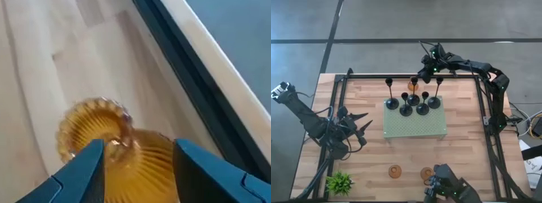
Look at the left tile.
(1) Tell me: the spot at (55, 193) or the spot at (206, 53), which is nearer the camera?
A. the spot at (55, 193)
B. the spot at (206, 53)
Solution: A. the spot at (55, 193)
(2) If I'm looking through this camera, how far away is the spot at (165, 0)?
A. 27.9cm
B. 14.7cm
Solution: A. 27.9cm
(3) depth of the black frame rail at (191, 71)
A. 23.2cm
B. 142.1cm
C. 42.4cm
D. 77.6cm
Solution: A. 23.2cm
